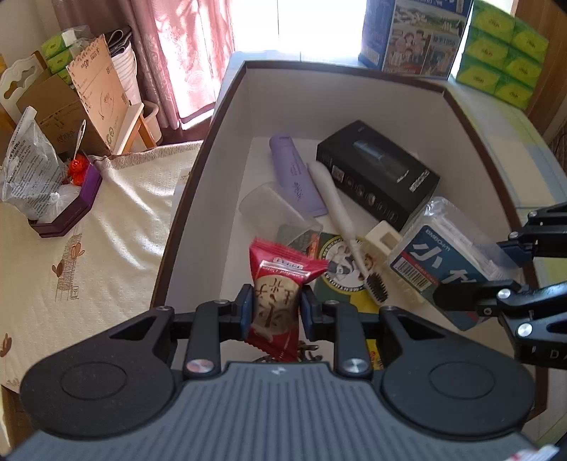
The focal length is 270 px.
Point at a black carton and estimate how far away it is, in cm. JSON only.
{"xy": [371, 168], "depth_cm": 26.0}
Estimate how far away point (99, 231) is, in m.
0.600
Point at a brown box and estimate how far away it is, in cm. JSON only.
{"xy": [99, 100], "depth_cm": 73.4}
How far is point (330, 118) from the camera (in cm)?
30.9
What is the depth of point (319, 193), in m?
0.289
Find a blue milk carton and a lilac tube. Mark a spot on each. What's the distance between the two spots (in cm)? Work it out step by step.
Blue milk carton: at (410, 37), depth ≈ 37.9 cm
Lilac tube: at (292, 173), depth ≈ 29.1 cm
Offset in the image plane ≈ 40.3 cm
Depth offset = 37.9 - 29.1 = 8.8 cm
Total distance = √(offset in the image plane² + depth offset²) = √(40.3² + 8.8²) = 41.2 cm
